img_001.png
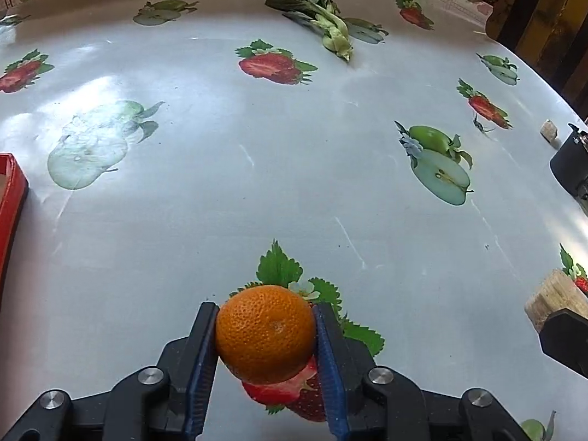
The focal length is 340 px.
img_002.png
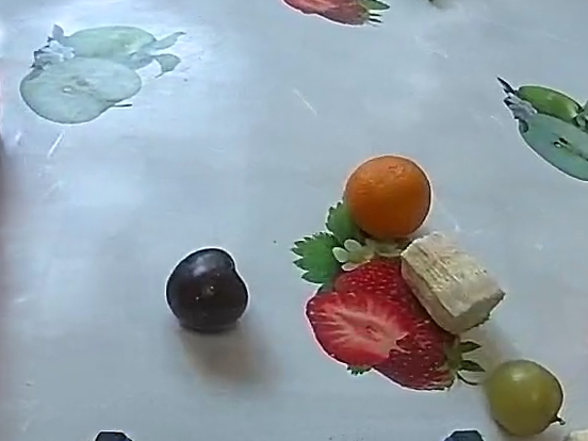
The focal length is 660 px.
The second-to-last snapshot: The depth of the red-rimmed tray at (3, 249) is 0.144 meters.
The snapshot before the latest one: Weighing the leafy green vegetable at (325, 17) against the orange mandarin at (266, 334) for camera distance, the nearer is the orange mandarin.
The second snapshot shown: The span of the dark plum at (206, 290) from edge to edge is 0.026 meters.
